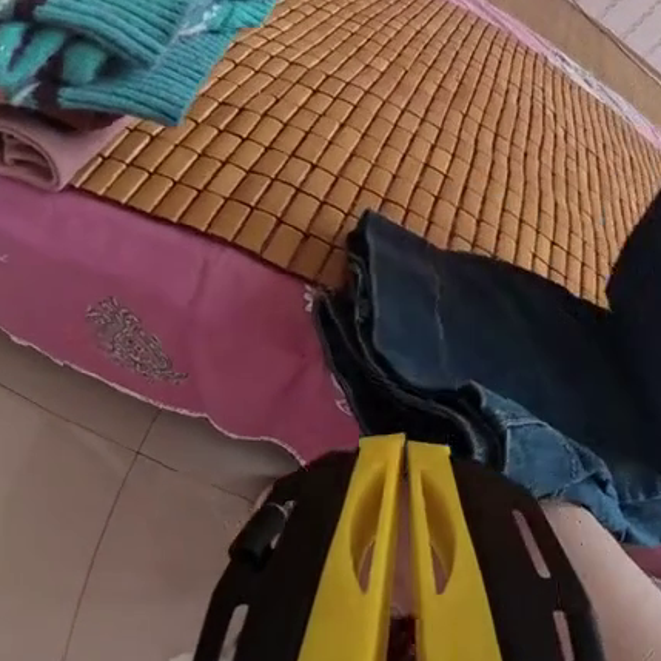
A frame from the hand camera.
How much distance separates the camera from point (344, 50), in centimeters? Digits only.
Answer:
64.1
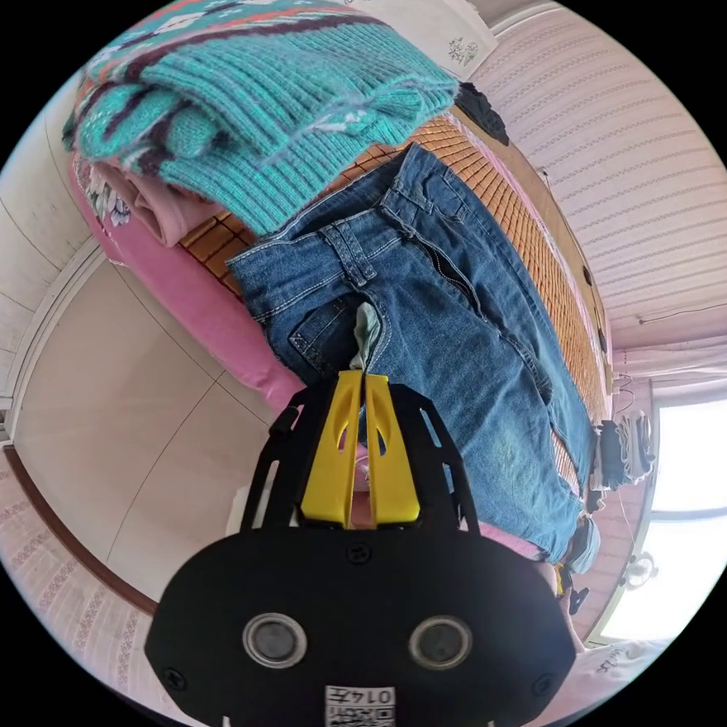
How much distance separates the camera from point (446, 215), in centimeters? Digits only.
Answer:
32.8
